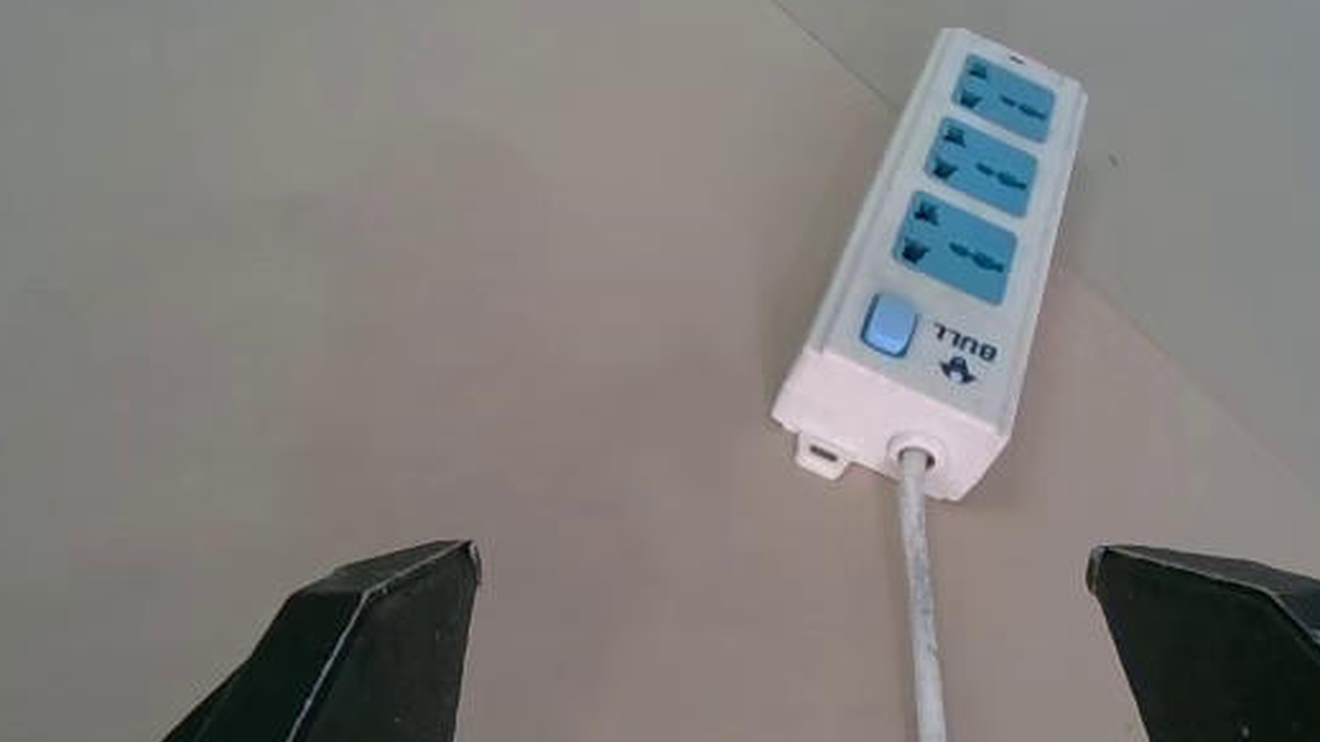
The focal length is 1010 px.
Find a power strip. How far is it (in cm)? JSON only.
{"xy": [911, 360], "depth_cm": 25.7}
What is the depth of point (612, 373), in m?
0.287
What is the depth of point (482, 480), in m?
0.255
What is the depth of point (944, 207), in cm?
29.2
